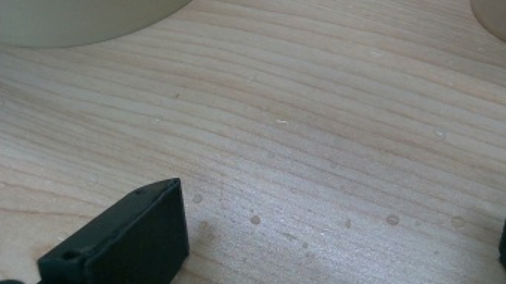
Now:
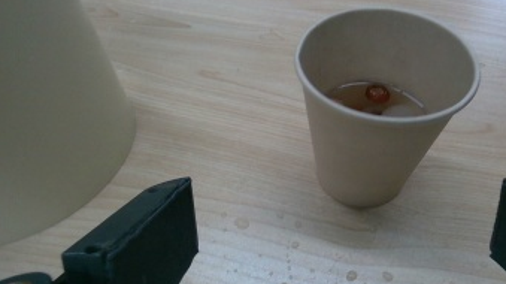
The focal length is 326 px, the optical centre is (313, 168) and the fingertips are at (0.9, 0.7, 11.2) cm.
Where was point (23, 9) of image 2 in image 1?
out of view
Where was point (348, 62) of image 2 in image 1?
out of view
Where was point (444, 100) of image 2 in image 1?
out of view
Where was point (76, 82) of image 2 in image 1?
out of view
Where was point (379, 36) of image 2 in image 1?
out of view
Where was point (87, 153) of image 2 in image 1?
out of view
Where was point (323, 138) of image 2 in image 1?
out of view
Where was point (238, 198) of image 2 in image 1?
[366, 25]
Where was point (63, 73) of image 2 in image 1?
out of view
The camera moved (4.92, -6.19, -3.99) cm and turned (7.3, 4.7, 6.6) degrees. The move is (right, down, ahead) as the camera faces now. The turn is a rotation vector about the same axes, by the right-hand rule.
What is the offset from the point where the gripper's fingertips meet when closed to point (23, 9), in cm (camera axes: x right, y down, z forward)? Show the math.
In image 1: out of view, so can't triangulate
Depth ≈ 13.0 cm
Right of the camera = (x − centre x) × depth / focal length = (23 − 313) × 13.0 / 326 = -11.6 cm
Down from the camera = (y − centre y) × depth / focal length = (9 − 168) × 13.0 / 326 = -6.3 cm
From the fingertips = (right, down, depth) − fingertips = (-11.6, -6.3, 13.0) − (0.9, 0.7, 11.2) = (-12.5, -7.0, 1.8) cm
If I closed now, would that point be between the fingertips? no
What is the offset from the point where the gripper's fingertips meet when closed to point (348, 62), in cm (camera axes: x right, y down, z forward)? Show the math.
In image 1: out of view, so can't triangulate
Depth ≈ 17.0 cm
Right of the camera = (x − centre x) × depth / focal length = (348 − 313) × 17.0 / 326 = 1.8 cm
Down from the camera = (y − centre y) × depth / focal length = (62 − 168) × 17.0 / 326 = -5.5 cm
From the fingertips = (right, down, depth) − fingertips = (1.8, -5.5, 17.0) − (0.9, 0.7, 11.2) = (0.9, -6.2, 5.8) cm
If I closed now, would that point be between the fingertips? no
